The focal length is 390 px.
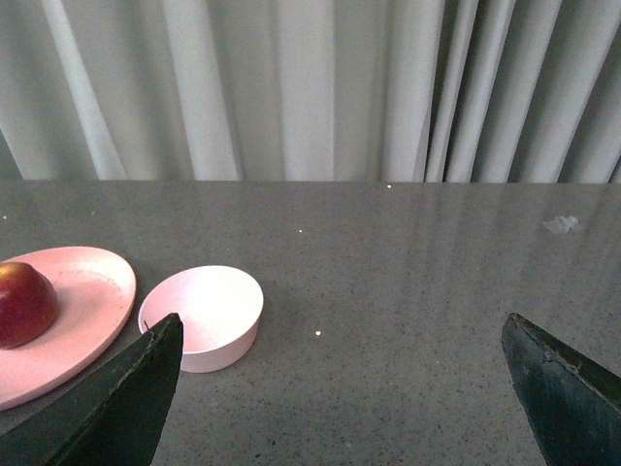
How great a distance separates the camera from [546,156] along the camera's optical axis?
68.3 centimetres

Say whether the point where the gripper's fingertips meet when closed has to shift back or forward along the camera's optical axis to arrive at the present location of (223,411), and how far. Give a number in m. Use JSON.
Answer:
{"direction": "forward", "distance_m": 0.232}

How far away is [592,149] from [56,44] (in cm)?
91.0

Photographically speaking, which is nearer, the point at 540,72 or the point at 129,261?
the point at 129,261

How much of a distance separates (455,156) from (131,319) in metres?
0.567

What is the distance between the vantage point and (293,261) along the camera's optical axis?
0.515 metres

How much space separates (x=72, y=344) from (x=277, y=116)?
1.528 feet

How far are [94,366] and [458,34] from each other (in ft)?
2.029

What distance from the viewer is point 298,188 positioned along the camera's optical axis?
2.366ft

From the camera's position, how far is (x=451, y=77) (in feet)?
1.923

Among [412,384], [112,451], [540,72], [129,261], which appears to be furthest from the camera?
[540,72]

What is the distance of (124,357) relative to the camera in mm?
80

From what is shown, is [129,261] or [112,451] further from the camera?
[129,261]

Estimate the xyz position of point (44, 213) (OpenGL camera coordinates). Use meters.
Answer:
(-0.441, 0.041, -0.633)

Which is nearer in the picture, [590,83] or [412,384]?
[412,384]

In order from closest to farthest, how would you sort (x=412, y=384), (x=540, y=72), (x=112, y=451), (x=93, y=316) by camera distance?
(x=112, y=451) → (x=412, y=384) → (x=93, y=316) → (x=540, y=72)

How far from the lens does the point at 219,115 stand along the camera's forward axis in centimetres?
67.2

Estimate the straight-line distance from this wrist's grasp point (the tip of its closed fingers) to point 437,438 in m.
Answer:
0.272

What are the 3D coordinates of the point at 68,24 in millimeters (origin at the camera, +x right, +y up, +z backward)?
(-361, 317, -570)

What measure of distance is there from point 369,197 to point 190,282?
14.55 inches

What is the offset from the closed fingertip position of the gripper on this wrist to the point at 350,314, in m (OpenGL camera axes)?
(0.037, -0.063, -0.331)

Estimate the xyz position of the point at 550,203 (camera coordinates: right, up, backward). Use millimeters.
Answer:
(406, 58, -650)

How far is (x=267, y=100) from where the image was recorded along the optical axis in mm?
663

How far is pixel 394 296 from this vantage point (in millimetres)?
456

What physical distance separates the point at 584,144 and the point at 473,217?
261 mm

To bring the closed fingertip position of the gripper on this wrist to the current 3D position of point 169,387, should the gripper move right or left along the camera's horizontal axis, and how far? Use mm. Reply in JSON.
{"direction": "left", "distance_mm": 42}

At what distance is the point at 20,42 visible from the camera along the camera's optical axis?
0.630 meters
